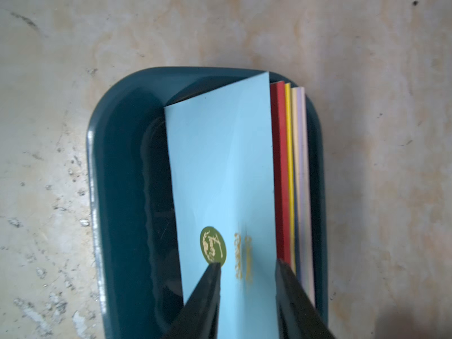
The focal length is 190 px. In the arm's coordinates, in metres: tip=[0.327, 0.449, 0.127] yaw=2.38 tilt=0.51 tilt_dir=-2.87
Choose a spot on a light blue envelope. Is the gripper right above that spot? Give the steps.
Light blue envelope: pixel (221, 175)
Going straight down, the gripper lands at: (235, 257)
Gap right in the image ≈ -0.007 m
Gap up in the image ≈ 0.045 m
Image right, in the arm's axes = (cos(yaw), sin(yaw)) = (cos(2.38), sin(2.38)) = (-0.724, 0.690)
Image up, in the arm's axes = (-sin(yaw), cos(yaw)) = (-0.690, -0.724)
Move = gap right × image right + gap up × image up = -0.007 × (-0.724, 0.690) + 0.045 × (-0.690, -0.724) = (-0.026, -0.037) m
Target = tip + move = (0.327, 0.449) + (-0.026, -0.037) = (0.301, 0.412) m
Distance to move = √((-0.026)² + (-0.037)²) = 0.045 m
Lined up (within 0.02 m)? 0.045 ≥ 0.02, so no
